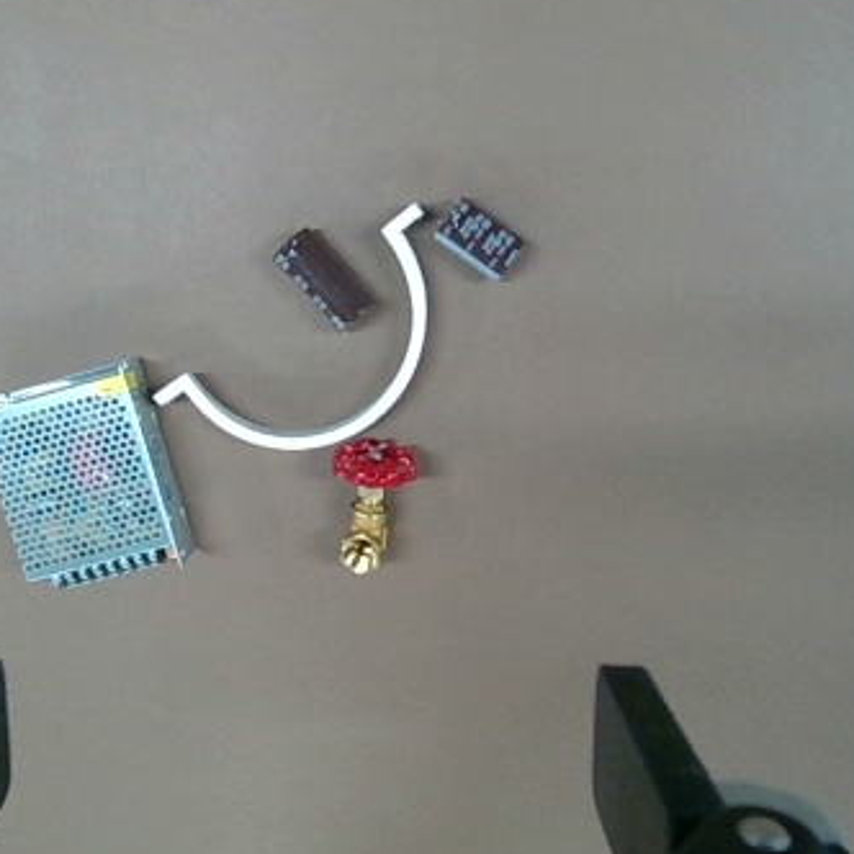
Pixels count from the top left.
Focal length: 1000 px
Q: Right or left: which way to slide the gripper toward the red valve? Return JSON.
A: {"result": "right"}
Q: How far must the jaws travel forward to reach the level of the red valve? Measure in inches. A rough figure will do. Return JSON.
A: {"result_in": 17}
